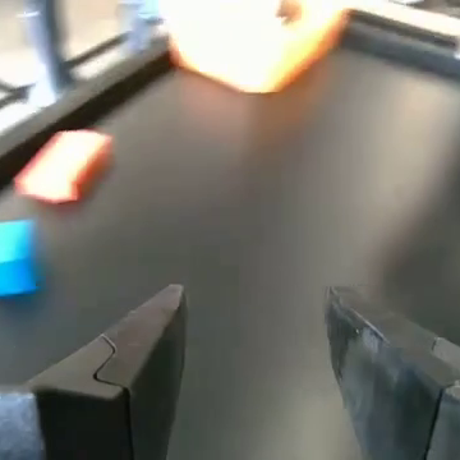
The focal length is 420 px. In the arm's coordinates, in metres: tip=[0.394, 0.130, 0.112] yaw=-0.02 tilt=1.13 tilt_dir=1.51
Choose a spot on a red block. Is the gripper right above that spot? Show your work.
Red block: pixel (61, 170)
Going straight down, the gripper lands at: (227, 450)
Error right in the image: about -0.116 m
Error up in the image: about 0.173 m
Image right, in the arm's axes = (cos(yaw), sin(yaw)) = (cos(-0.02), sin(-0.02)) = (1.000, -0.020)
Image up, in the arm's axes = (-sin(yaw), cos(yaw)) = (0.020, 1.000)
Move = error right * image right + error up * image up = -0.116 * (1.000, -0.020) + 0.173 * (0.020, 1.000) = (-0.113, 0.175) m
Target = tip + move = (0.394, 0.130) + (-0.113, 0.175) = (0.281, 0.305) m
Distance to move = sqrt((-0.113)^2 + 0.175^2) = 0.208 m
Lined up (within 0.02 m)? 0.208 >= 0.02, so no
